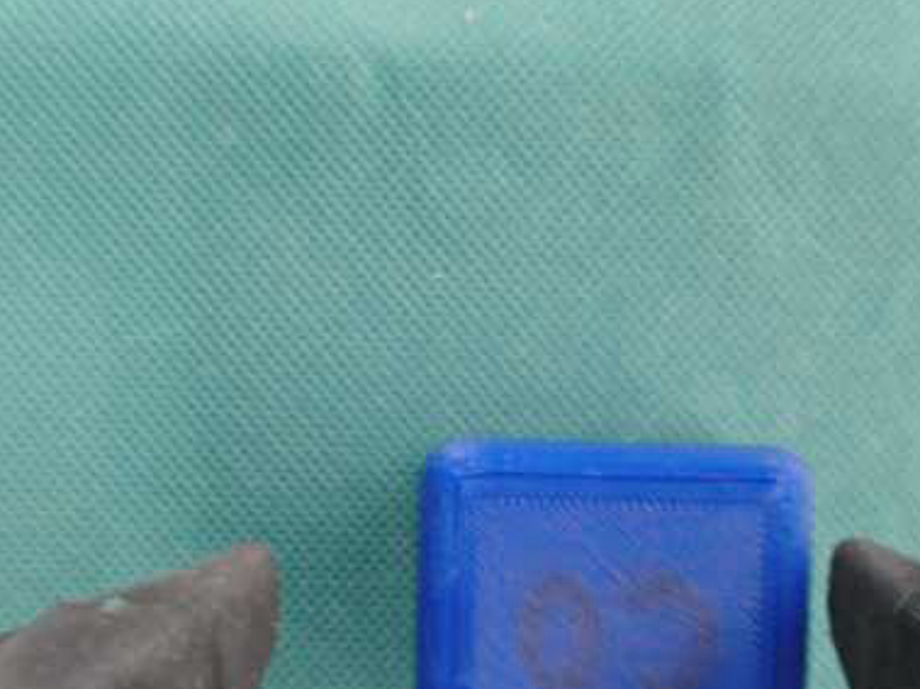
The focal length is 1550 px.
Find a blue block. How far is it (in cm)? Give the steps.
Position in the image: (609, 631)
Opposite edges: (418, 626), (805, 637)
Size in the image = √((805 − 418)² + (637 − 626)²) = 387 px
Actual size ≈ 3.9 cm
Depth = focal length × actual size / size in the image = 1550 × 3.9 / 387 = 15.6 cm
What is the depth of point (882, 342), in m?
0.197
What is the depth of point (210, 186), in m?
0.194
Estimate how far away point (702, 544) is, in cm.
15.3
